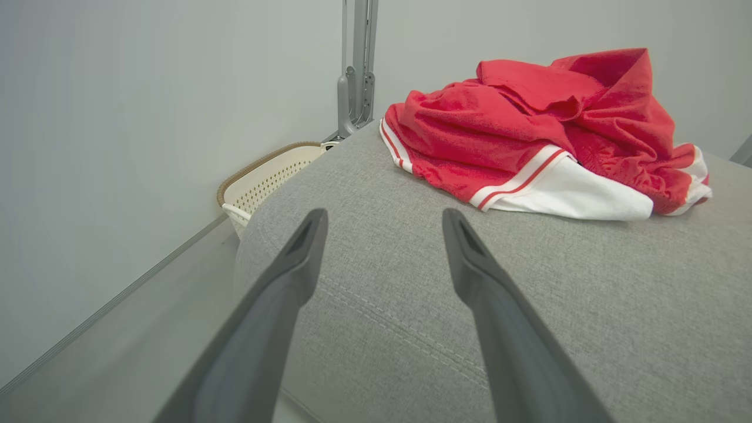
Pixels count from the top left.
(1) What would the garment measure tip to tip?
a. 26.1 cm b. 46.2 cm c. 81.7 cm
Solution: a
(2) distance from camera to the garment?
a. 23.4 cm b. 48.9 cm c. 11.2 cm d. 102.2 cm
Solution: a
